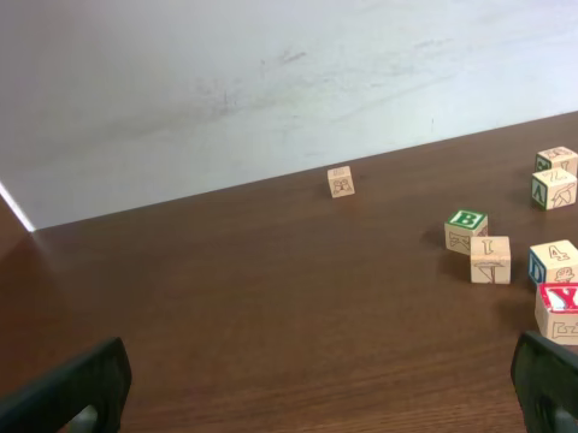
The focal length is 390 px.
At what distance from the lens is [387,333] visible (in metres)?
0.304

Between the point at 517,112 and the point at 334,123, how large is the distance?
279 mm

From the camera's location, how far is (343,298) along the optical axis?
352mm

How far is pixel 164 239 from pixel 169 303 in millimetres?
152

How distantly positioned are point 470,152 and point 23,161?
0.690 metres

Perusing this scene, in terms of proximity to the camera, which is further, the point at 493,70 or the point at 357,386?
the point at 493,70

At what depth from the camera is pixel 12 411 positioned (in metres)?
0.065

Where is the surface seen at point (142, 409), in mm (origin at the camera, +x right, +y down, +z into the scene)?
(-113, 150, 312)

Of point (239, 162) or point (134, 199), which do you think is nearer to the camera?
point (239, 162)

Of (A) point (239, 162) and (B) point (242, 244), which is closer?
(B) point (242, 244)

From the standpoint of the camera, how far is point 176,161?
640mm

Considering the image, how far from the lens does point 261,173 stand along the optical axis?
25.24 inches

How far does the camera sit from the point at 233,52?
55.2 cm

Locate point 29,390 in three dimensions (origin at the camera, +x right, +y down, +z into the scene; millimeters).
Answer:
(-44, 30, 70)

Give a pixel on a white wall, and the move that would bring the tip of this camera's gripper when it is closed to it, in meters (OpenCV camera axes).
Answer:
(299, 72), offset (0.008, -0.239, 0.464)

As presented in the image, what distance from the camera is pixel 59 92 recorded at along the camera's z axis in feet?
1.968

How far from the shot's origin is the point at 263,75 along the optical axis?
0.564m

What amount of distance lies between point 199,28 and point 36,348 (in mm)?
431
